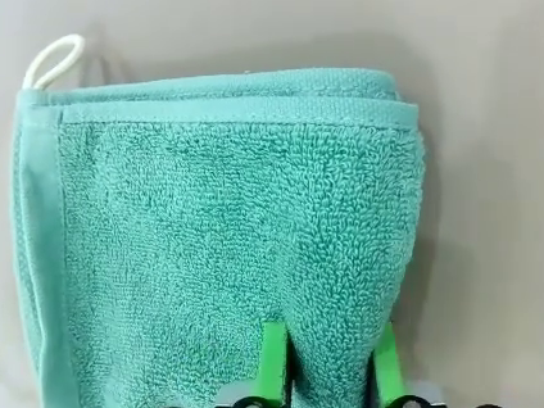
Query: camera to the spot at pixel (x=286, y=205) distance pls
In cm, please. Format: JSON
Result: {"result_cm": 13}
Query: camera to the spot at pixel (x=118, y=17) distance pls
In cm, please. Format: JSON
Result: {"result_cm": 18}
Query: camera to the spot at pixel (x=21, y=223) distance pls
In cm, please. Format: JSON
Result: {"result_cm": 18}
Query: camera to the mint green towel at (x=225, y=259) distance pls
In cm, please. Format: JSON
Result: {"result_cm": 14}
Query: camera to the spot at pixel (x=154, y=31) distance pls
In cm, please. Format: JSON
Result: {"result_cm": 17}
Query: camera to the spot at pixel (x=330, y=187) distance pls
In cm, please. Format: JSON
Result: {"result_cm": 12}
